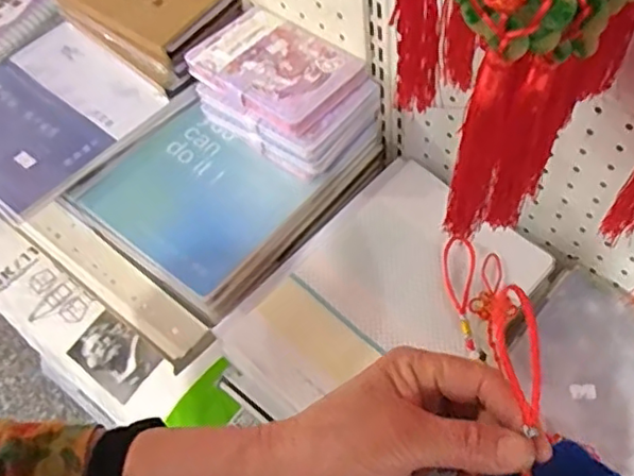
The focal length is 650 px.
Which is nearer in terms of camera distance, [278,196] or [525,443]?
[525,443]

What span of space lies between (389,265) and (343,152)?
0.124 meters

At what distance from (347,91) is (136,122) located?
0.720 feet

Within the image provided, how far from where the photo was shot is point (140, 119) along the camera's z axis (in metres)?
0.673

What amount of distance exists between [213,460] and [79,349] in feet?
1.874

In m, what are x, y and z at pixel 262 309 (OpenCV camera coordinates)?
(-0.048, 0.064, 0.588)

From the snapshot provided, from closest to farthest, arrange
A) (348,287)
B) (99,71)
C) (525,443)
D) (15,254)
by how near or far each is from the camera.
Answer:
(525,443) < (348,287) < (99,71) < (15,254)

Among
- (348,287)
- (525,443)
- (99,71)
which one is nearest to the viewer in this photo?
(525,443)

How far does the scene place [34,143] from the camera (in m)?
0.658

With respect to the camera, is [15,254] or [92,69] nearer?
[92,69]

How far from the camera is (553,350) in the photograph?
537 millimetres

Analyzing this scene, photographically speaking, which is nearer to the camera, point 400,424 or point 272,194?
point 400,424

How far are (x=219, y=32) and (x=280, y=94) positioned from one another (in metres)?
0.119

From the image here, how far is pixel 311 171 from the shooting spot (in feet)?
1.983

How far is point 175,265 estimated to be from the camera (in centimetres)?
60.6

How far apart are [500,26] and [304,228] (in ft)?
1.347

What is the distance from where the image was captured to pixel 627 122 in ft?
1.419

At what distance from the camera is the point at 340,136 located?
613 millimetres

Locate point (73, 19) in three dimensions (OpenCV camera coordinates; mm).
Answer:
(-237, -214, 672)

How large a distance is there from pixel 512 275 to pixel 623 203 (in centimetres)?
20.7

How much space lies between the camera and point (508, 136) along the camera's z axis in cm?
31.3

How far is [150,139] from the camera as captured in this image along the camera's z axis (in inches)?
26.95

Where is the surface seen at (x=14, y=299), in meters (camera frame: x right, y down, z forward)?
(-0.387, 0.079, 0.881)
